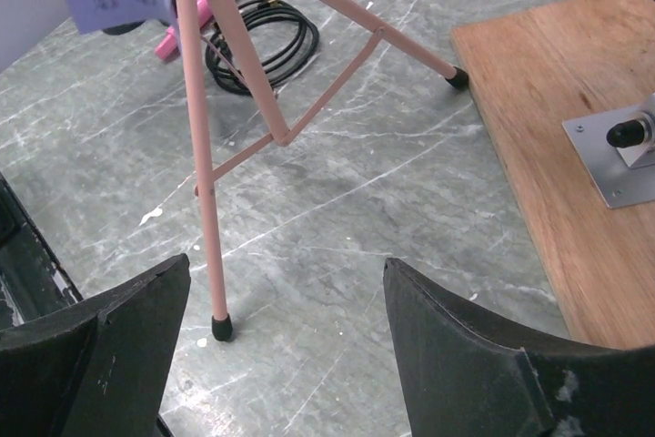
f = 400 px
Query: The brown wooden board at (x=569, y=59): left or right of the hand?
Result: right
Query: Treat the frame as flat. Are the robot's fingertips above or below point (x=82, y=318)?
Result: above
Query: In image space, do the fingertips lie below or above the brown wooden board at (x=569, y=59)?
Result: below
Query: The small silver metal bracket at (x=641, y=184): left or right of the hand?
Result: right
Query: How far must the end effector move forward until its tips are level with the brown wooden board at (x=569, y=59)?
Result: ~322 mm
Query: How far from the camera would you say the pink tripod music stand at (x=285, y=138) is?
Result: ~425 mm
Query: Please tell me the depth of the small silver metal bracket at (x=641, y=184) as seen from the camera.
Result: ~346 mm
